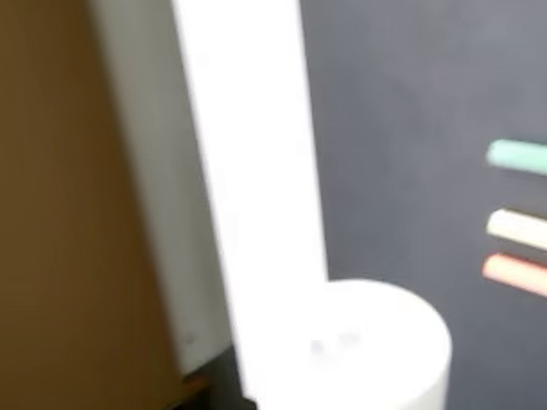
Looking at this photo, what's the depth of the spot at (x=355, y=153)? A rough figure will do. roughly 11 inches
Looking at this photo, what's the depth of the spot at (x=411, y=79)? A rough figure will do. roughly 10 inches
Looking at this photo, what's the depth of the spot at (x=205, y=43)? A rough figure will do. roughly 13 inches
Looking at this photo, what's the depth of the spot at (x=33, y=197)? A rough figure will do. roughly 16 inches
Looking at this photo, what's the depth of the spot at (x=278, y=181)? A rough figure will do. roughly 13 inches
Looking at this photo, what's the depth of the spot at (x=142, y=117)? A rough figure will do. roughly 18 inches
